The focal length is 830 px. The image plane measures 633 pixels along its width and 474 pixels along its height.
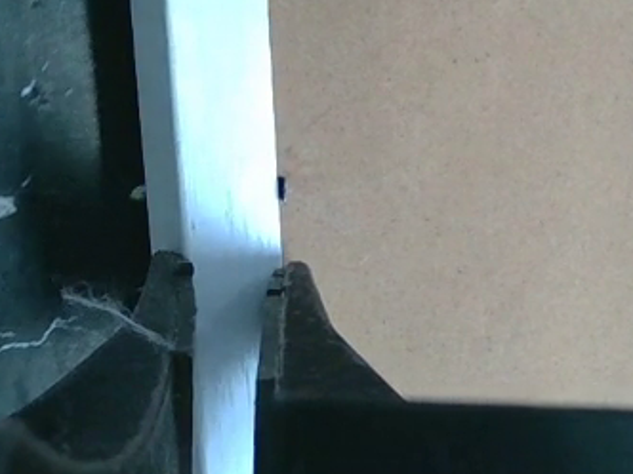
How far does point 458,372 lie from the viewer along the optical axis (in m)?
0.190

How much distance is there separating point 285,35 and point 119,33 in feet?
0.120

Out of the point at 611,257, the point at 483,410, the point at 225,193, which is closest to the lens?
the point at 483,410

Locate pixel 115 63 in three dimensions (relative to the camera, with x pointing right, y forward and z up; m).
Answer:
(-0.043, 0.172, 0.037)

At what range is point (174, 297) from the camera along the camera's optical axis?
12.0cm

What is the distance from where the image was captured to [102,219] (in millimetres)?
179

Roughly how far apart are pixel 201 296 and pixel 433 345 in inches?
3.08

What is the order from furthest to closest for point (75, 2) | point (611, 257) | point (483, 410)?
point (611, 257), point (75, 2), point (483, 410)

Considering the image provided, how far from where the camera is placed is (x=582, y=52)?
18.5 centimetres

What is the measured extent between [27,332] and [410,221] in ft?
0.282

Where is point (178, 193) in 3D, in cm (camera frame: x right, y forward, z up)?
(-2.3, 13.7, 0.7)

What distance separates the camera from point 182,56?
13.2 cm

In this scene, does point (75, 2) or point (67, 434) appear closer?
point (67, 434)

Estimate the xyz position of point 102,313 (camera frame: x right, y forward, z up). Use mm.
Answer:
(-48, 184, -17)

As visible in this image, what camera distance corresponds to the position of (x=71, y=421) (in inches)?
3.01

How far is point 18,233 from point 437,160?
9.0 cm

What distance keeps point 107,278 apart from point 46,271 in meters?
0.013

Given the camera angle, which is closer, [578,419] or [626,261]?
[578,419]

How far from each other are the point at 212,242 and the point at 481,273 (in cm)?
7.2

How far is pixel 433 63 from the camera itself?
17.1cm

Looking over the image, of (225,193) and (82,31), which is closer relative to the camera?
(225,193)

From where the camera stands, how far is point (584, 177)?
193 mm

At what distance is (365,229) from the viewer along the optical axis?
0.174 m
